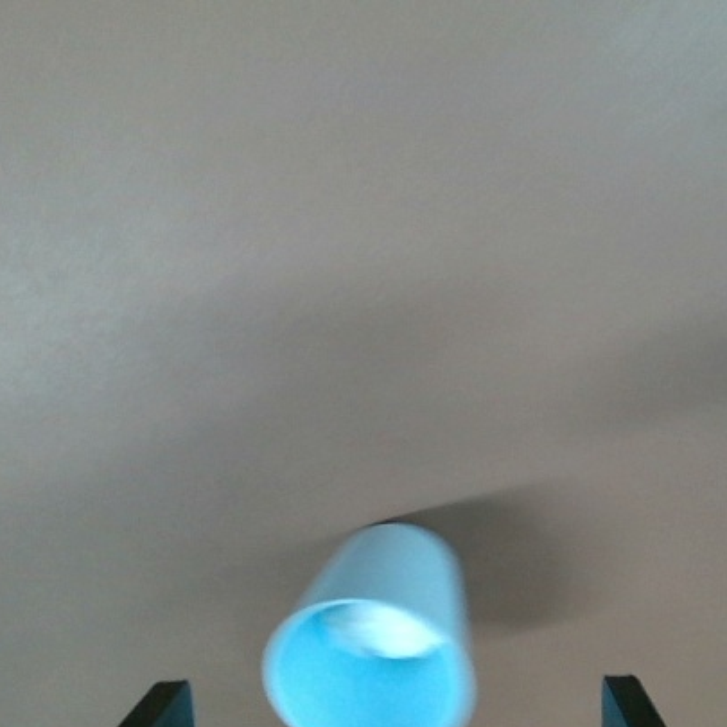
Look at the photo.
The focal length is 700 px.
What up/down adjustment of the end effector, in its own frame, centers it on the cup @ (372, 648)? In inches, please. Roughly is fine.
Down 2 in
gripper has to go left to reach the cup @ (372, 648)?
Yep
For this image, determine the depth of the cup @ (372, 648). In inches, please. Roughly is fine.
Approximately 12 in
